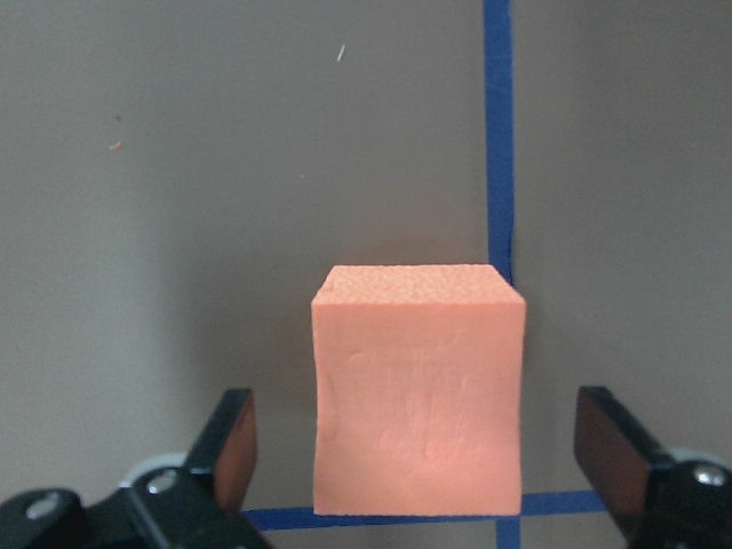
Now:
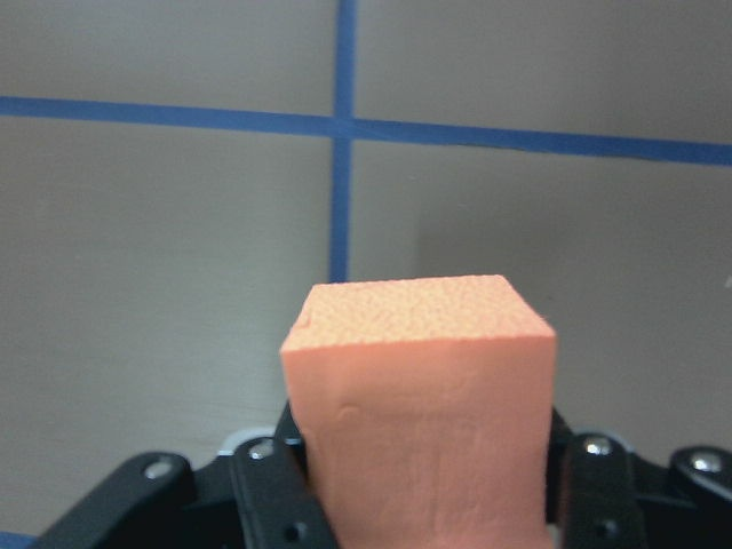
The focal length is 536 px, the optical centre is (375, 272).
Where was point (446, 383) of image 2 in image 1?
moved
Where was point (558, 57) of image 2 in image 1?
out of view
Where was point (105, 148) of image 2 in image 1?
out of view
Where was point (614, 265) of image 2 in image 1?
[261, 80]
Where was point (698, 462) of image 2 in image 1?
on the gripper
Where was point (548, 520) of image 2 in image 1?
on the gripper
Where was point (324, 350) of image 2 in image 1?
moved
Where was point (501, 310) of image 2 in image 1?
moved
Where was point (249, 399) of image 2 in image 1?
out of view
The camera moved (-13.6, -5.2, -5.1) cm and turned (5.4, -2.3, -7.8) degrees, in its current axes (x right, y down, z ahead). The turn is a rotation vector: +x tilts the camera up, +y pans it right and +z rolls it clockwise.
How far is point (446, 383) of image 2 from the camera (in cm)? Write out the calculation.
Same point in image 1: it moved, so can't triangulate
Depth ~ 11.5 cm
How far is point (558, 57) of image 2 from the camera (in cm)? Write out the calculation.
Same point in image 1: out of view, so can't triangulate
Depth ~ 24.4 cm
